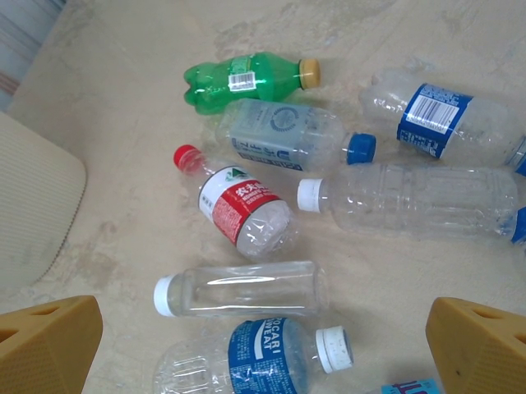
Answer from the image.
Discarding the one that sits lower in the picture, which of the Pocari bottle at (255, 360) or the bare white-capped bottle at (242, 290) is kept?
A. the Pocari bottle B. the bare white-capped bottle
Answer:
B
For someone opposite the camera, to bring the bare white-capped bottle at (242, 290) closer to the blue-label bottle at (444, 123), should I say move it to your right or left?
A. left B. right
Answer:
A
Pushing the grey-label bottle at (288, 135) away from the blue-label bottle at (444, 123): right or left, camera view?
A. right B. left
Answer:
B
